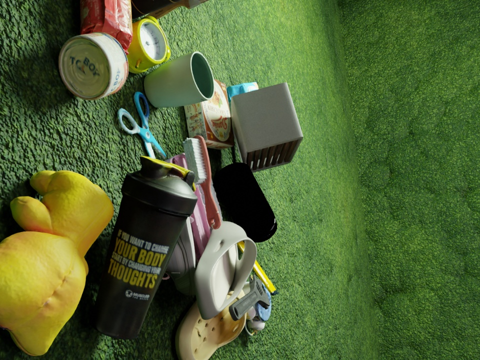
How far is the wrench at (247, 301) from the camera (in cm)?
84.4
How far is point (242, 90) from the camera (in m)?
1.11
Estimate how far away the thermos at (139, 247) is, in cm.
57.8
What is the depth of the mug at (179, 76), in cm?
80.8
